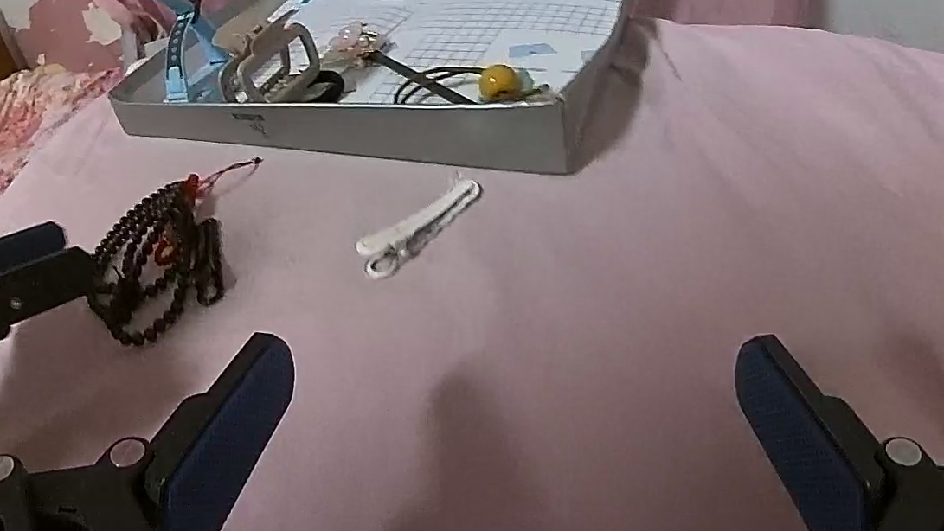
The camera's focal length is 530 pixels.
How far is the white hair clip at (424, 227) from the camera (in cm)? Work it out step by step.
True size ≈ 5.5 cm
Endpoints: (363, 265), (482, 192)
Size in the image = sqrt((482 - 363)^2 + (265 - 192)^2) = 140 px
Depth = focal length * true size / size in the image = 530 * 5.5 / 140 = 20.8 cm
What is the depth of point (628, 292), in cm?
16.5
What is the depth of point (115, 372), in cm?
16.2
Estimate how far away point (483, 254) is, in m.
0.19
